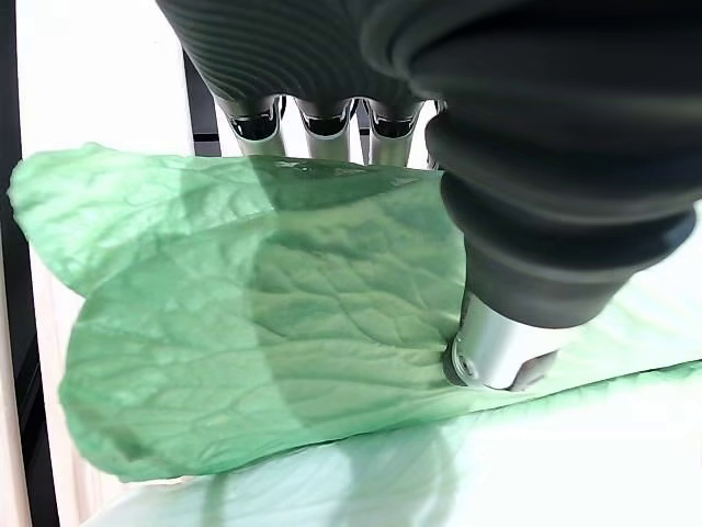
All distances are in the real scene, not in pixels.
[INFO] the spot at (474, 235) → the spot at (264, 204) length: 7.0 centimeters
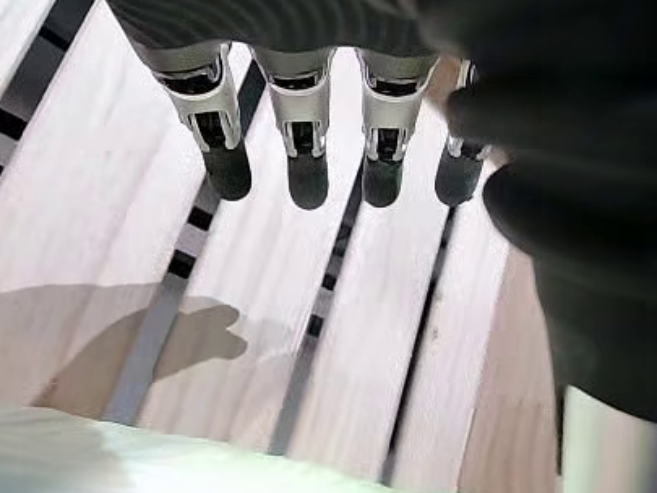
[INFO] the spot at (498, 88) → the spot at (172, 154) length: 18.8 centimeters
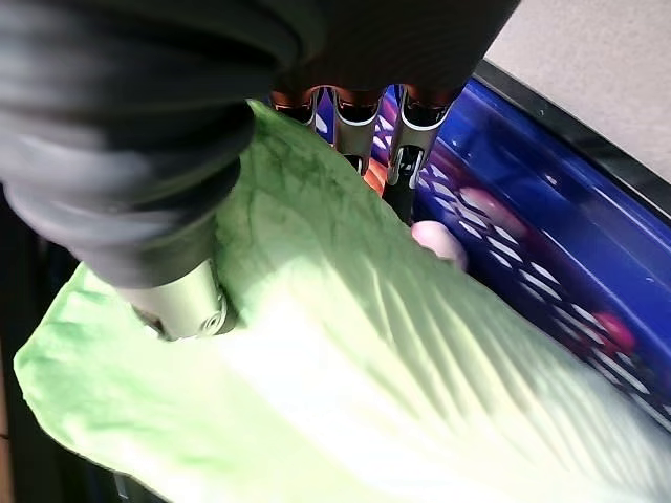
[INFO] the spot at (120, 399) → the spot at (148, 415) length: 1.1 centimeters
